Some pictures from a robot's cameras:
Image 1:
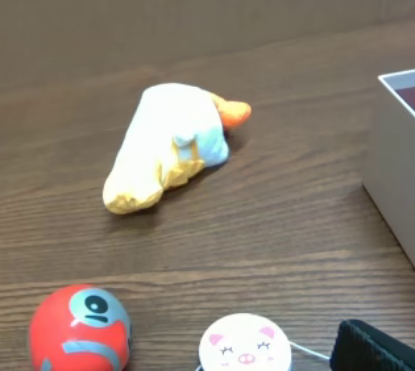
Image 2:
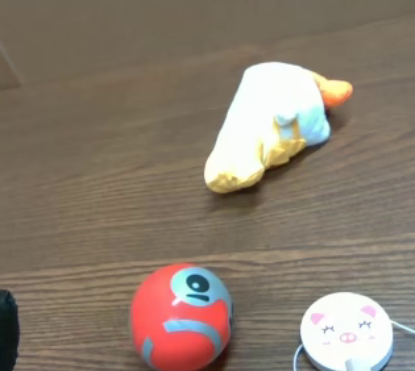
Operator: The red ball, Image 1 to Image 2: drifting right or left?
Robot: right
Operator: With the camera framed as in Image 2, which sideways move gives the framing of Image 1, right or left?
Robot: right
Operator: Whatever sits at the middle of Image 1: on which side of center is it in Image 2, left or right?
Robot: right
